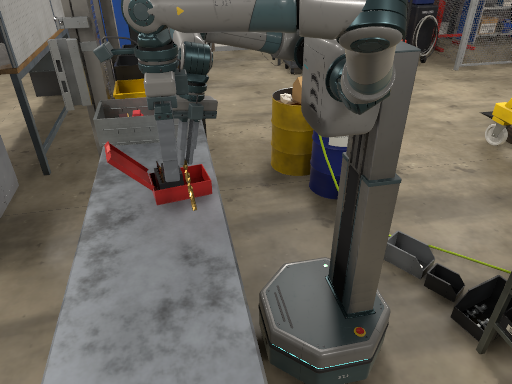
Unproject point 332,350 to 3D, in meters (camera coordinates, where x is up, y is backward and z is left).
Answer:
(-0.628, -1.575, -0.303)

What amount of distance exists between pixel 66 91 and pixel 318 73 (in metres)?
1.15

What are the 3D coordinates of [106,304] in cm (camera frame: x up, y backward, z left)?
(-25.0, -88.5, 33.3)

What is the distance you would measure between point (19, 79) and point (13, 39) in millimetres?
272

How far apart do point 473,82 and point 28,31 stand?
5.18 metres

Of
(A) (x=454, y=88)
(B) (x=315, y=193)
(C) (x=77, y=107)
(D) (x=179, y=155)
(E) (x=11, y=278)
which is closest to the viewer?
(D) (x=179, y=155)

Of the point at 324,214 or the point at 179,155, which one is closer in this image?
the point at 179,155

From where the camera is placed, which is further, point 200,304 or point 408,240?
point 408,240

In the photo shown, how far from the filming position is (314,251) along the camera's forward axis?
2.46 metres

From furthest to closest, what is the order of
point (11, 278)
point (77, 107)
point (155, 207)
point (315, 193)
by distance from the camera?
point (77, 107), point (315, 193), point (11, 278), point (155, 207)

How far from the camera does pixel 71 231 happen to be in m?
2.65

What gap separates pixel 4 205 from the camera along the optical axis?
286.0cm

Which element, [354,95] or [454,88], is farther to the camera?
[454,88]

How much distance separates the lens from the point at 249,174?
3274 millimetres

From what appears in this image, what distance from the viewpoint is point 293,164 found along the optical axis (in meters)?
3.19

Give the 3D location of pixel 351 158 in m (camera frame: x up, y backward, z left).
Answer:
(0.124, -1.471, -0.353)

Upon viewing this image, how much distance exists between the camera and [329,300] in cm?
178.9

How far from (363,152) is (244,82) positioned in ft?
14.03

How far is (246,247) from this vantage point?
2499mm

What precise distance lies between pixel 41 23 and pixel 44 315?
2.66 metres

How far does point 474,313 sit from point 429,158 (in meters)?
1.77

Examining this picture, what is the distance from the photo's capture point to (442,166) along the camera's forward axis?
11.047 feet

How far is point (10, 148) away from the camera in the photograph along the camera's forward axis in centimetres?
371.5
